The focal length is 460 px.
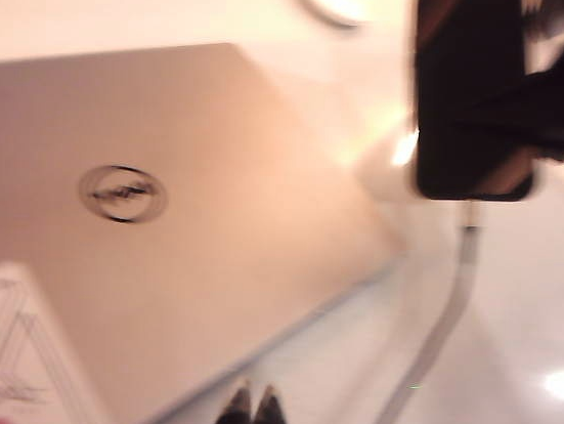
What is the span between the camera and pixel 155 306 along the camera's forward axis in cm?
23.6

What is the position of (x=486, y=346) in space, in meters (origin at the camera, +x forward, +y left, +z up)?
(0.332, -0.149, -0.098)

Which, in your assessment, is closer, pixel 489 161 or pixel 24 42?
pixel 489 161

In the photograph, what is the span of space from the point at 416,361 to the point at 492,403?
60 millimetres

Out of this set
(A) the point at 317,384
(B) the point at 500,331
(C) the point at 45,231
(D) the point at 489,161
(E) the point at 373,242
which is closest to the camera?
(C) the point at 45,231

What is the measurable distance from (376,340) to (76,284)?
7.15 inches

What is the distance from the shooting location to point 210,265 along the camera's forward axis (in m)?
0.262

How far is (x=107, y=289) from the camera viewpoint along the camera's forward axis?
232mm

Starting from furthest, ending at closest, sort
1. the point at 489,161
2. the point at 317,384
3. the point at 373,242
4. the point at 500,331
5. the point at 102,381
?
the point at 500,331 > the point at 373,242 > the point at 489,161 > the point at 317,384 > the point at 102,381

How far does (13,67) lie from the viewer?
294 mm

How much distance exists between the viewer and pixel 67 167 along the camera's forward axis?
26.5 centimetres

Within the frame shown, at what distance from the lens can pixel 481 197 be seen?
29.3 cm

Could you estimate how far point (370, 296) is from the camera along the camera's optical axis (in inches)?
12.56

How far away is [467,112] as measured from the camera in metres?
0.293

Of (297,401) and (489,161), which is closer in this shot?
(297,401)

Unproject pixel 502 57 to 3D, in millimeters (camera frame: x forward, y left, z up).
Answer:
(288, -138, 96)

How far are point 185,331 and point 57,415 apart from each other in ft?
0.209

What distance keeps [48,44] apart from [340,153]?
23.6cm

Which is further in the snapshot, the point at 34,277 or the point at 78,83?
the point at 78,83

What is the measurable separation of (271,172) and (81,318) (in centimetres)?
15.5

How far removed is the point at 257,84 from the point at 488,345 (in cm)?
26.7

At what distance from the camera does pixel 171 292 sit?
24.4 centimetres

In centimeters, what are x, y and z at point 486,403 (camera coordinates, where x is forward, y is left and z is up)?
(30.2, -13.5, -12.6)
